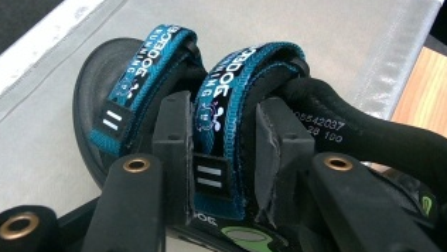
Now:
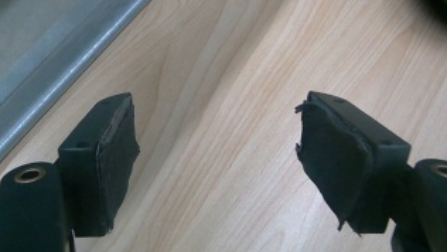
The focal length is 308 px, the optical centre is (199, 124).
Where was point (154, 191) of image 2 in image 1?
out of view
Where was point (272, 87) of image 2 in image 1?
out of view
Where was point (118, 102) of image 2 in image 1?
on the gripper
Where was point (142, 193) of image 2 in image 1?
out of view
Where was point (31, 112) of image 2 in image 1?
out of view
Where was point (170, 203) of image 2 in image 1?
out of view
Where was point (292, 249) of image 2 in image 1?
out of view
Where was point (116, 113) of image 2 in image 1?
on the gripper
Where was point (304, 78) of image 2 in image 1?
out of view
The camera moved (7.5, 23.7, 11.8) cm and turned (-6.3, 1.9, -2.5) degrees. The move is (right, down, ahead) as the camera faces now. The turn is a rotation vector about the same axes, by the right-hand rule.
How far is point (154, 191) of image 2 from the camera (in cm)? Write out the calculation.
Same point in image 1: out of view, so can't triangulate
Estimated depth ≈ 18.8 cm
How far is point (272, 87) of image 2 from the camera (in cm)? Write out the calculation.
Same point in image 1: out of view, so can't triangulate
Estimated depth ≈ 21.5 cm
